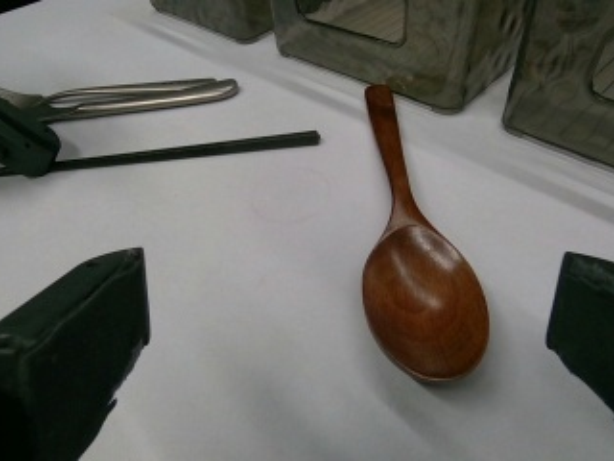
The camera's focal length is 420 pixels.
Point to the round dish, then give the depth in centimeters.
I'd need a view that shows the round dish, and this one doesn't.
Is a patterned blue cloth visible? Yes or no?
No
